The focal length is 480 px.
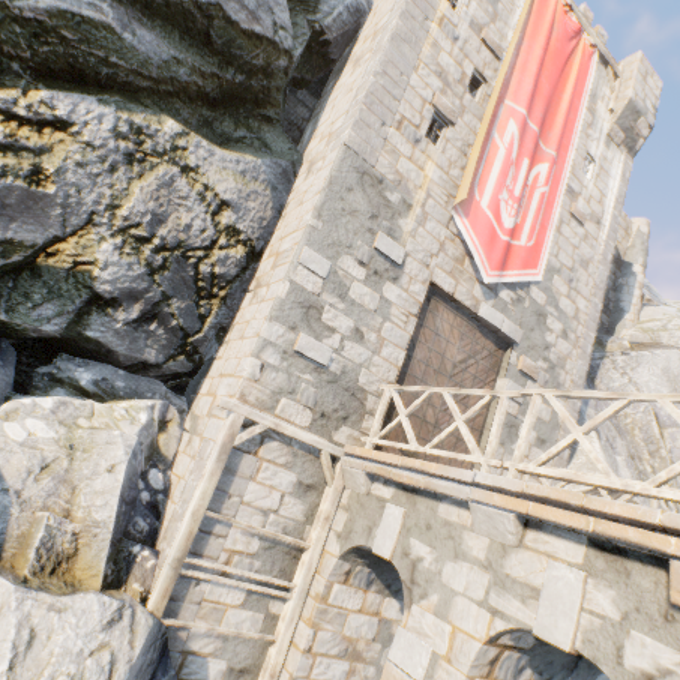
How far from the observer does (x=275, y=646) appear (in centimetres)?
770

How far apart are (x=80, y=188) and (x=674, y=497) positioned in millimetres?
8450

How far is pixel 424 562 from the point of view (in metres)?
6.47

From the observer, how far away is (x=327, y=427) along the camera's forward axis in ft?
28.5

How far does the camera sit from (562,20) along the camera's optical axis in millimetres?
13204

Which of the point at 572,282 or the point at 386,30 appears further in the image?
the point at 572,282

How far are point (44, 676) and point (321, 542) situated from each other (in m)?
4.25

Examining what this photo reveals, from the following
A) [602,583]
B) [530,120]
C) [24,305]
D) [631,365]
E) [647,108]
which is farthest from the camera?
[631,365]

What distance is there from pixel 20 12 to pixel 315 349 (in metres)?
6.35

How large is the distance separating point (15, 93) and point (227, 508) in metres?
6.70

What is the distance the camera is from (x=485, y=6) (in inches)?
469

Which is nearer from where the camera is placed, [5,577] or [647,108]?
[5,577]

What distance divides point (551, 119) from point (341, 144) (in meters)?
7.00

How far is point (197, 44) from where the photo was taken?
30.5 feet

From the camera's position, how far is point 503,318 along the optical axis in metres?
11.3

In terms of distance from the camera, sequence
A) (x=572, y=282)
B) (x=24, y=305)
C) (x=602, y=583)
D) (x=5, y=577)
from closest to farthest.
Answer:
(x=602, y=583), (x=5, y=577), (x=24, y=305), (x=572, y=282)

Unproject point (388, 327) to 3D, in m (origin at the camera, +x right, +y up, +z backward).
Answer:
(0.95, 0.23, -9.59)

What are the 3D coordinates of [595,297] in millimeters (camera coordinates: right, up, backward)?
(7202, 1170, -13655)

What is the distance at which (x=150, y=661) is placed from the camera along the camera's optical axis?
6.44 metres

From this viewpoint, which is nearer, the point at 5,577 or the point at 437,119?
the point at 5,577

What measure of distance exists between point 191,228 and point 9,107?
10.3 ft

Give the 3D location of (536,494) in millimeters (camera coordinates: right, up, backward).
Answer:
(2182, -1724, -5323)

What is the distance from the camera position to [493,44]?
1185cm
